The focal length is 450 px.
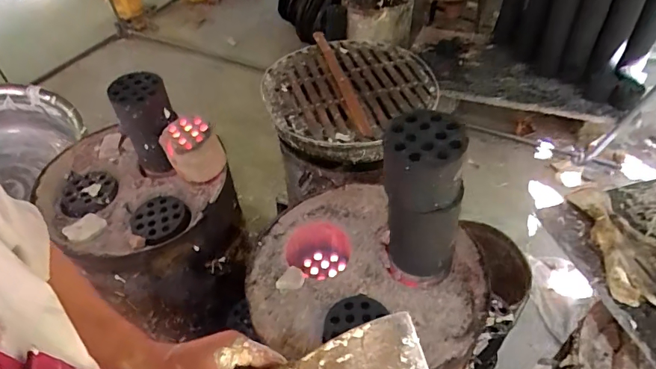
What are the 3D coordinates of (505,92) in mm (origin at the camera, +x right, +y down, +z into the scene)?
(818, -422, 2054)

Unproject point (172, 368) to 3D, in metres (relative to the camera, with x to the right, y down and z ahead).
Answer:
(-0.127, 0.151, 0.365)

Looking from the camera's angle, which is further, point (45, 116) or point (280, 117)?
point (45, 116)

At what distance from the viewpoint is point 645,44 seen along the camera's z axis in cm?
204.4

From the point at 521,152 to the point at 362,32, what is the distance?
1039mm

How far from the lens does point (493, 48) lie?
255.1cm

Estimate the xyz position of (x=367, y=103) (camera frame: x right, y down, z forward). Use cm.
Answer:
(8.4, -17.1, 93.9)

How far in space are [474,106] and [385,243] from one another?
1.60 m

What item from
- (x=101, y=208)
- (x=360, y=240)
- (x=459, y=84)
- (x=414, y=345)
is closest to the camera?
(x=414, y=345)

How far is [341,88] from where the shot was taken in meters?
0.98

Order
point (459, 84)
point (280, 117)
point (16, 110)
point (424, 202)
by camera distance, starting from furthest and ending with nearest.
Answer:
point (459, 84)
point (16, 110)
point (280, 117)
point (424, 202)

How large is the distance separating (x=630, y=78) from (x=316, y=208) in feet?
6.62

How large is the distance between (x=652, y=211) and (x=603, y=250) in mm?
149

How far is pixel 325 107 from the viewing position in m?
0.98

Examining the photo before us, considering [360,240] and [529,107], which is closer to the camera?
[360,240]

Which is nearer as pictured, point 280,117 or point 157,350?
point 157,350

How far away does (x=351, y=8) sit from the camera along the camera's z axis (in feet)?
7.72

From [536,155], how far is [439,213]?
185.5 cm

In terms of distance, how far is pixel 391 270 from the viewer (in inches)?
27.92

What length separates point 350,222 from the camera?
78.0 cm

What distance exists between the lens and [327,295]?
689 millimetres

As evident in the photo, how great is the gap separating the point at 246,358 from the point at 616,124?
212.2 centimetres

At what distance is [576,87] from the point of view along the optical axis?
2.13 metres
